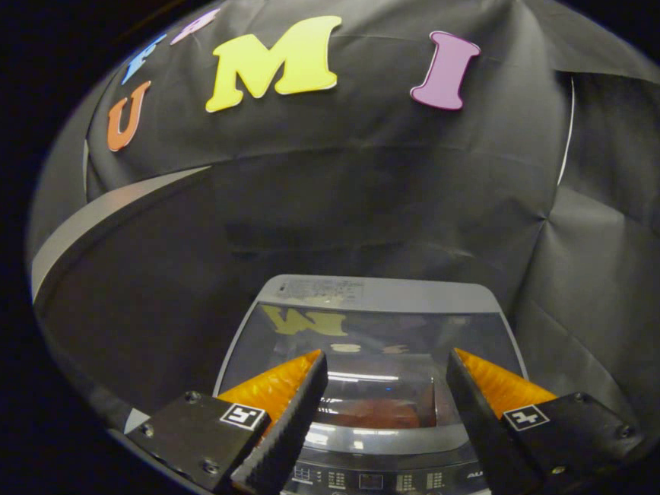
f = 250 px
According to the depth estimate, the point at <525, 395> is 61 mm from the camera.
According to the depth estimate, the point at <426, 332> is 274 mm from the camera.
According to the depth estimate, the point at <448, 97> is 462 mm from the camera.
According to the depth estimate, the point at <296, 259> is 803 mm from the camera.
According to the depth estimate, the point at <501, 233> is 555 mm from the camera.
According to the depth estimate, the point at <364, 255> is 789 mm from the camera.
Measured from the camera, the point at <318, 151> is 584 mm away.
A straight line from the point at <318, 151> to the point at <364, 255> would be 402 mm long.
